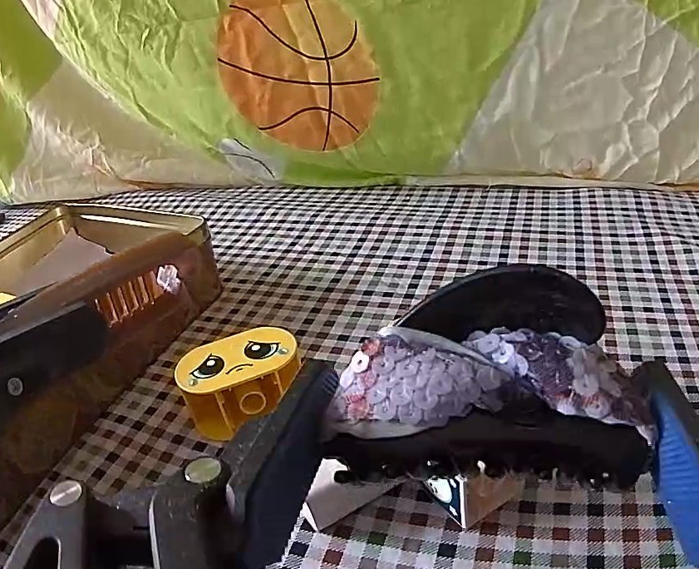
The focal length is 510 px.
- distance from camera to the point at (219, 410)?
- 22.4 cm
- Please estimate how far the sequinned hair clip at (475, 376) lies from the yellow sad-face brick at (238, 380).
- 14.8 cm
- Looking at this photo, what's the depth of the point at (490, 181)?
- 44.4 cm
- Distance of the gold tin at (85, 222) from the lens?
- 41.1 cm
- What distance is the point at (229, 407) from the camera at?
- 22.5 cm
